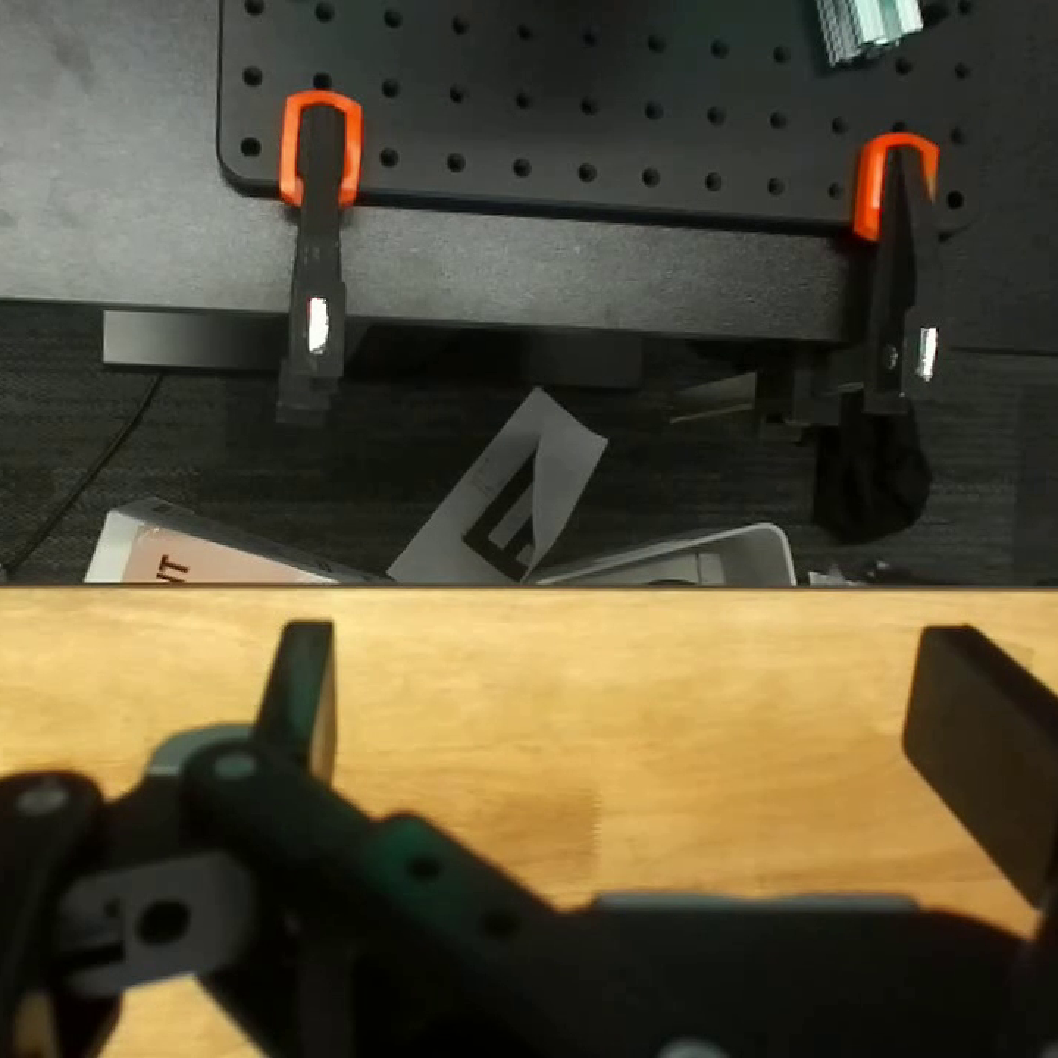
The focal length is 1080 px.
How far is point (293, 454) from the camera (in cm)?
126.7
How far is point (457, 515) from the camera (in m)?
1.28
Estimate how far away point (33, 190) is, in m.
0.47
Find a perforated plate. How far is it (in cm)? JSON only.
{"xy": [587, 108], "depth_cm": 49.3}
